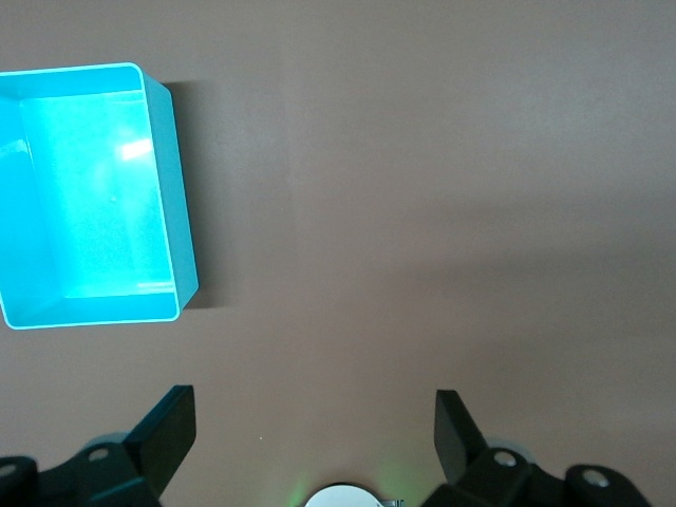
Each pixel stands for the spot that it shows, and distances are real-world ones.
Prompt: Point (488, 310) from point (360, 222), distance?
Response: ~9.6 in

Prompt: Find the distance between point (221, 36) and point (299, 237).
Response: ~11.7 in

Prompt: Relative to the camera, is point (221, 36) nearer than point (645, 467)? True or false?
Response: True

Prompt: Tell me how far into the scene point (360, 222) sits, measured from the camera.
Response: ~24.0 in

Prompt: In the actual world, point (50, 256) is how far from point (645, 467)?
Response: ~40.8 in

